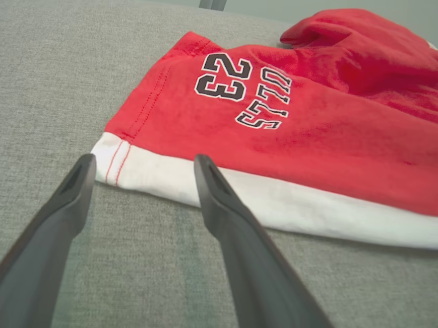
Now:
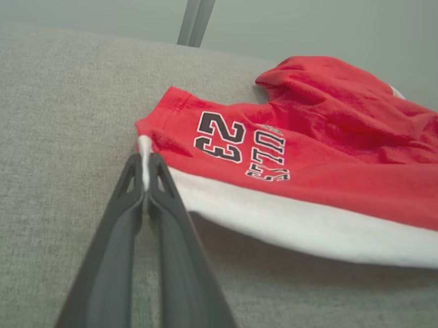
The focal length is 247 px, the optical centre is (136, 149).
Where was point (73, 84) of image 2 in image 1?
[94, 39]
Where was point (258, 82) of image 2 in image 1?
[283, 39]
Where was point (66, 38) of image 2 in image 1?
out of view
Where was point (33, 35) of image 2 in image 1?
out of view
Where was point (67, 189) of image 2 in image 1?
[91, 129]
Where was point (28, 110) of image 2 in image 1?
[51, 61]
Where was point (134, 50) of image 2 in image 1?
[155, 10]
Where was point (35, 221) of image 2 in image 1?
[60, 155]
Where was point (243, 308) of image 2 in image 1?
hidden
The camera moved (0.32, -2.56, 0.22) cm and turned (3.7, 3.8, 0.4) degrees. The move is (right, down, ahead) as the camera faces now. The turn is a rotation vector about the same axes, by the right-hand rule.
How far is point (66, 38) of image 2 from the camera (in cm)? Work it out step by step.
Same point in image 1: out of view, so can't triangulate
Depth by eye ≈ 29.5 cm
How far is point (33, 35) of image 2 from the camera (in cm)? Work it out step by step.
Same point in image 1: out of view, so can't triangulate
Depth by eye ≈ 28.5 cm
